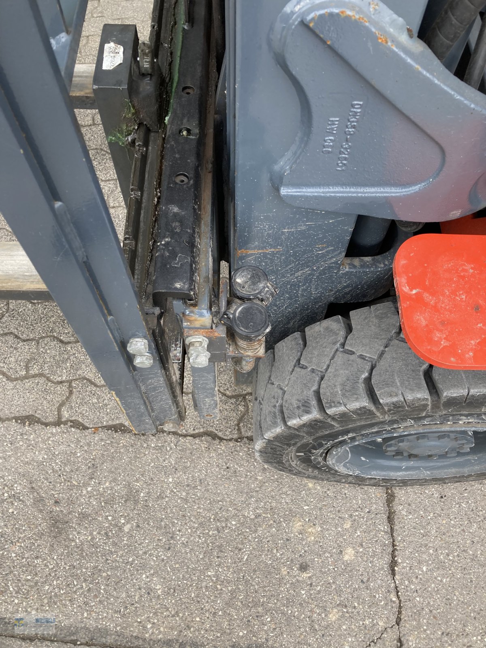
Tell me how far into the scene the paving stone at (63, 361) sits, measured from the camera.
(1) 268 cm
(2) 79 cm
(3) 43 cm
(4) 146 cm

(4) 146 cm

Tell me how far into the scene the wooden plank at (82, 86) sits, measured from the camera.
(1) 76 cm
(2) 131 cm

(2) 131 cm

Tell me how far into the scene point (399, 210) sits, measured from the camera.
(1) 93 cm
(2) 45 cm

(1) 93 cm

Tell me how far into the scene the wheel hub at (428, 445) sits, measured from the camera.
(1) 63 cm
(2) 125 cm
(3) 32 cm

(2) 125 cm

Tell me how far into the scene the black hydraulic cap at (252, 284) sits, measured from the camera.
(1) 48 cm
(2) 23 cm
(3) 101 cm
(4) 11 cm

(3) 101 cm

